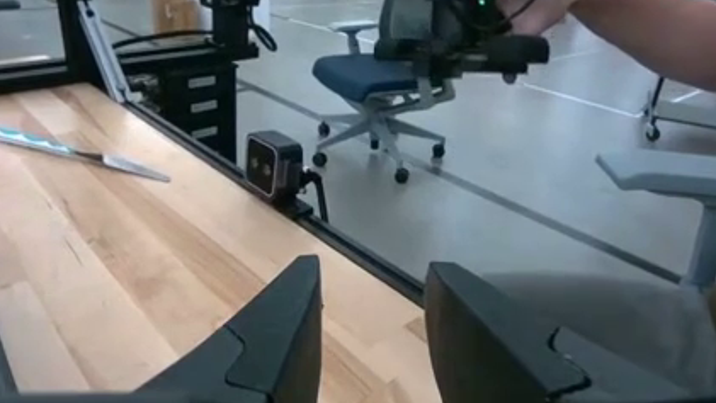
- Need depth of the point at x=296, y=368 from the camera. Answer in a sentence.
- That's 7.1 centimeters.
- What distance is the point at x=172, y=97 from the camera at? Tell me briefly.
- Close to 78.8 centimeters.
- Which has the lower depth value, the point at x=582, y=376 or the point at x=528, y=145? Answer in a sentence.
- It looks like the point at x=582, y=376 is nearer.
